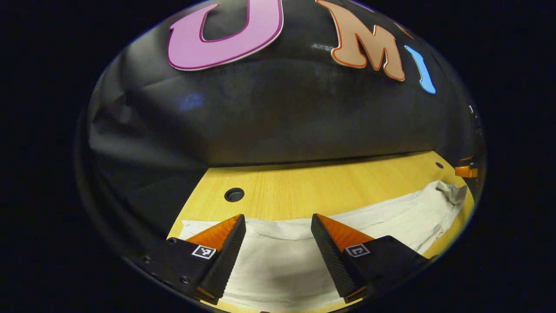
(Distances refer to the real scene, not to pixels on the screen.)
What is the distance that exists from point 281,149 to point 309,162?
12.9cm

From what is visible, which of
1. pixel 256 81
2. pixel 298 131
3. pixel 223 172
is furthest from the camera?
pixel 223 172

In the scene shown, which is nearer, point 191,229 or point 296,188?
point 191,229

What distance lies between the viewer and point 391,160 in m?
0.426

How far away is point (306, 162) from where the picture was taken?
0.454m

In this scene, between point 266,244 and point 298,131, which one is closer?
point 266,244

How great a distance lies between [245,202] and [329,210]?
0.651ft

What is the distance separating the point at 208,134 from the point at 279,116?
19.9 centimetres

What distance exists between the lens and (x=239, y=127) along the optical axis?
33.9cm

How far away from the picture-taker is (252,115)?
32.0 cm

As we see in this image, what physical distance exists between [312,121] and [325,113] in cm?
4.3

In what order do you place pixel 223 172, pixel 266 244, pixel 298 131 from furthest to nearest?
pixel 223 172 > pixel 298 131 > pixel 266 244

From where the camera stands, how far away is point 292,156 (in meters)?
0.409

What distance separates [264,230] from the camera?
239 mm

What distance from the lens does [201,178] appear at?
44.8cm

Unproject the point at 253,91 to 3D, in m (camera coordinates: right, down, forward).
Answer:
(-0.057, -0.176, 0.280)

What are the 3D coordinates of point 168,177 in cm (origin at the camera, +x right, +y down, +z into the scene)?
(-38.5, 7.0, 37.5)

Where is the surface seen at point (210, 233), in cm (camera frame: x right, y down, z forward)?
(-5.8, 7.3, 9.4)

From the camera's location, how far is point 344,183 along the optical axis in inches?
13.96

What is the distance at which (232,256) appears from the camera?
8.5 cm

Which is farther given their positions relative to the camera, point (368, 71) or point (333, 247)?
point (368, 71)

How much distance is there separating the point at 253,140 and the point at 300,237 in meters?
0.287

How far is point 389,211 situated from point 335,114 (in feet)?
1.025
